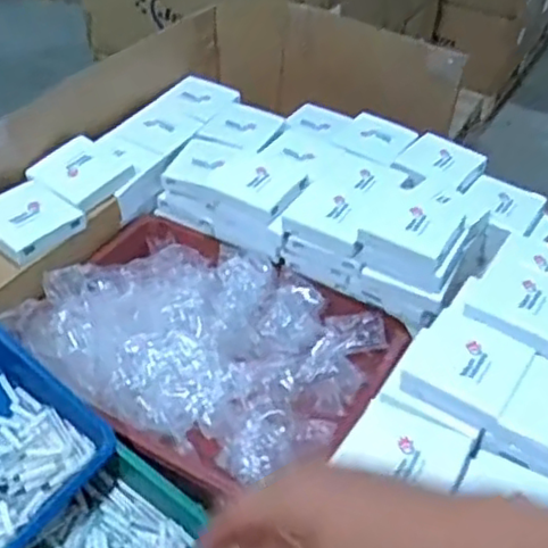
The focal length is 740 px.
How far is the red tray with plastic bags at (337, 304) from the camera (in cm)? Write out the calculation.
Edge pixels: (84, 260), (343, 440)
Physical span ≈ 31.7 cm
Span in pixels = √((343 − 84)² + (440 − 260)²) = 315 px
Depth = focal length × physical span / span in pixels = 740 × 31.7 / 315 = 74.5 cm
